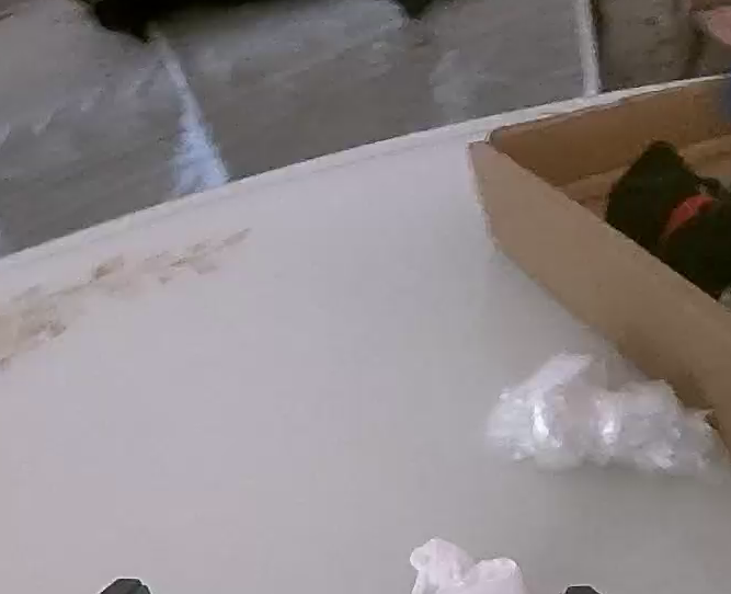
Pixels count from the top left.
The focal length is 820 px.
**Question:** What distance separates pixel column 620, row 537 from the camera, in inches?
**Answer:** 8.8 in

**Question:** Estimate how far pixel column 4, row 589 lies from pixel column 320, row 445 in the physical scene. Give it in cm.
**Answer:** 11.6 cm

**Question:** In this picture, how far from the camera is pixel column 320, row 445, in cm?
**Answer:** 27.2 cm

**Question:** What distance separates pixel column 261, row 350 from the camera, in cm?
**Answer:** 31.9 cm

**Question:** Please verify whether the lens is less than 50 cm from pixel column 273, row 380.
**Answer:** yes

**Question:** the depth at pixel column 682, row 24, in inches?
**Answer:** 48.7 in

